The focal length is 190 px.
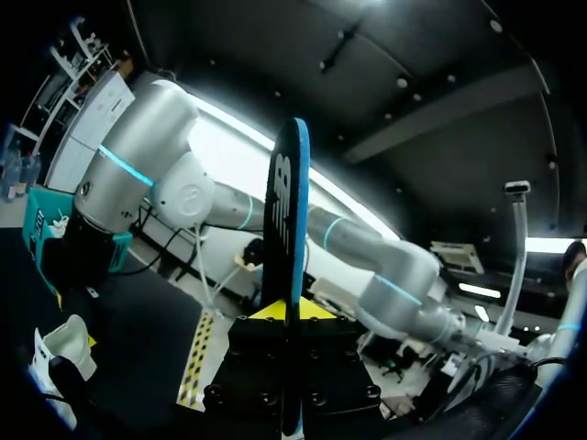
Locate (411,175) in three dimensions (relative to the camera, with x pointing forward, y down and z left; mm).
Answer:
(2776, -845, -1964)

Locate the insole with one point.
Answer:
(286, 230)

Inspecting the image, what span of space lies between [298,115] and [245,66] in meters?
1.29

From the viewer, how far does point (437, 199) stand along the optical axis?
279.6cm

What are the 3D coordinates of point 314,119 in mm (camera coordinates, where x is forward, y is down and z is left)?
(2869, -1761, -316)

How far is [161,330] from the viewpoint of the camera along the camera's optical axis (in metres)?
0.43

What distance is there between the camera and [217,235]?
9.563ft

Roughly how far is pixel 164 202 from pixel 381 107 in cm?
261.2

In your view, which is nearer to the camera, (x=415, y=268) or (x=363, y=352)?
(x=415, y=268)

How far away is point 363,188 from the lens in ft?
11.03

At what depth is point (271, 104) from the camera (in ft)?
9.49

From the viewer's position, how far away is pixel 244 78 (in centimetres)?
252.0

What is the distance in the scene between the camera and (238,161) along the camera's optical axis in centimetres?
304.7

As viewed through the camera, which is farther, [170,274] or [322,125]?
[322,125]

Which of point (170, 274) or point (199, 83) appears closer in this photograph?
point (170, 274)

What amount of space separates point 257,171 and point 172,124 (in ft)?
10.20

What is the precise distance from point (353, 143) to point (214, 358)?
3213 millimetres

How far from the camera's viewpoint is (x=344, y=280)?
355.1cm
